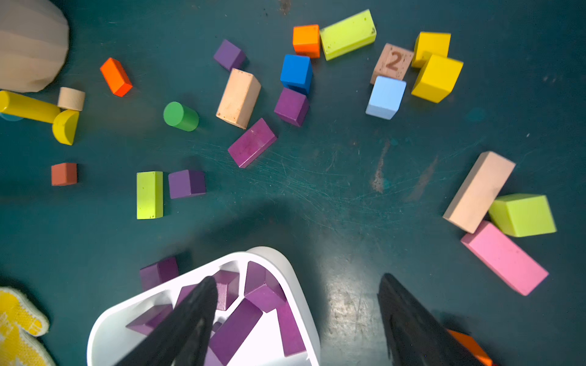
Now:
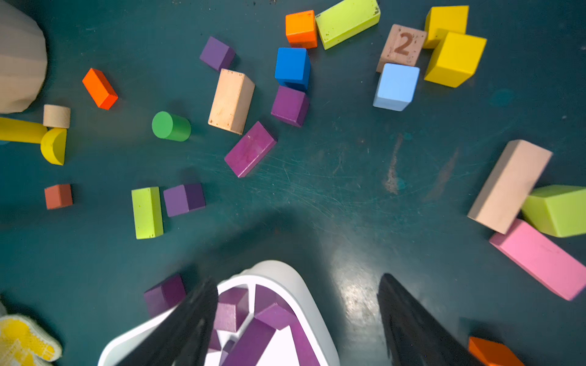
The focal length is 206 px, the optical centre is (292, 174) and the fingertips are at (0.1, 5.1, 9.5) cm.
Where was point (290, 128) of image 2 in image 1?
[290, 127]
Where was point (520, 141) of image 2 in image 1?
[489, 152]
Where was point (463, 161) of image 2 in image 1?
[441, 168]
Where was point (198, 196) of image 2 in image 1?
[200, 182]
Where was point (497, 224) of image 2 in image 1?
[467, 224]
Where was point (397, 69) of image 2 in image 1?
[387, 81]
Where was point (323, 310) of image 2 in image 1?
[308, 296]
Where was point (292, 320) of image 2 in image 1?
[279, 303]
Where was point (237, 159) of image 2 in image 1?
[240, 151]
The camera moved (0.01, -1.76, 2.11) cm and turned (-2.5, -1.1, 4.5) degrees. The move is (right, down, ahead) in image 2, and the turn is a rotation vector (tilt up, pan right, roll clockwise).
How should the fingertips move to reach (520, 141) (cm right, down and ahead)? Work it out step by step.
In image 1: (489, 152)
Lens distortion: small
Corrected for the turn = (489, 152) rotated by (2.5, 1.1, -4.5) degrees = (495, 126)
Disparity in x = 495 − 520 = -25 px
Pixels from centre = 495 − 292 = 203 px
Depth = (focal length × move right − pixels from centre × move ahead) ÷ disparity = (206 × 0.01 − 203 × 2.11) ÷ (-25) = (2.06 − 428.33) ÷ (-25) = -426.27 ÷ (-25) = 17.1 cm
Right of the camera ≈ 19.0 cm
Down from the camera ≈ -2.5 cm
Offset = (right, down, depth) − fingertips = (19.0, -2.5, 17.1) − (0.1, 5.1, 9.5) = (18.9, -7.6, 7.6) cm
Is that point where the fingertips would close? no
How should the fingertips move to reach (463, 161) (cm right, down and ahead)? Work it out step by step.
In image 1: (441, 168)
Lens distortion: small
Corrected for the turn = (441, 168) rotated by (2.5, 1.1, -4.5) degrees = (446, 147)
Disparity in x = 446 − 463 = -17 px
Pixels from centre = 446 − 292 = 154 px
Depth = (focal length × move right − pixels from centre × move ahead) ÷ disparity = (206 × 0.01 − 154 × 2.11) ÷ (-17) = (2.06 − 324.94) ÷ (-17) = -322.88 ÷ (-17) = 19.0 cm
Right of the camera = (x − centre x) × depth ÷ focal length = (463 − 292) × 19.0 ÷ 206 = 15.8 cm
Down from the camera = (y − centre y) × depth ÷ focal length = (161 − 174) × 19.0 ÷ 206 = -1.2 cm
Offset = (right, down, depth) − fingertips = (15.8, -1.2, 19.0) − (0.1, 5.1, 9.5) = (15.7, -6.3, 9.5) cm
Is that point where the fingertips would close? no
